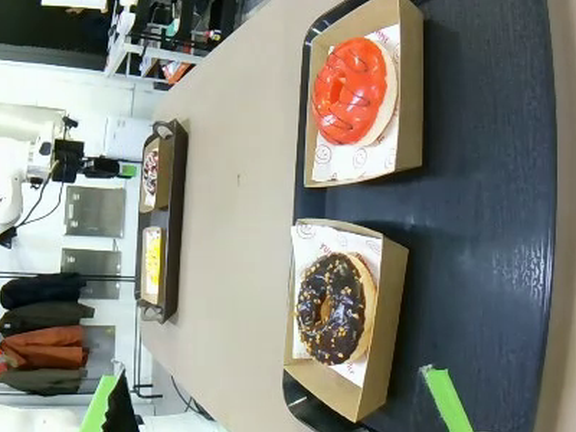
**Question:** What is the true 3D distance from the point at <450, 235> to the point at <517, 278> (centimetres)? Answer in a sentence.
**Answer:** A straight line from the point at <450, 235> to the point at <517, 278> would be 6.7 centimeters long.

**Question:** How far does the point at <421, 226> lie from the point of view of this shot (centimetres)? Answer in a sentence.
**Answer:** Measured from the camera, the point at <421, 226> is 38.0 centimeters away.

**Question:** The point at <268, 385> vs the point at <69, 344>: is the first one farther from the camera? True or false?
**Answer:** false

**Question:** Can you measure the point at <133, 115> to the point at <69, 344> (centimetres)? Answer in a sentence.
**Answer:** The point at <69, 344> lies at a distance from the point at <133, 115> of about 206.7 centimeters.

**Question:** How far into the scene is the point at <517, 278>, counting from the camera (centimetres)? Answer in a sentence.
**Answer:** The camera sees the point at <517, 278> at a depth of 29.9 centimeters.

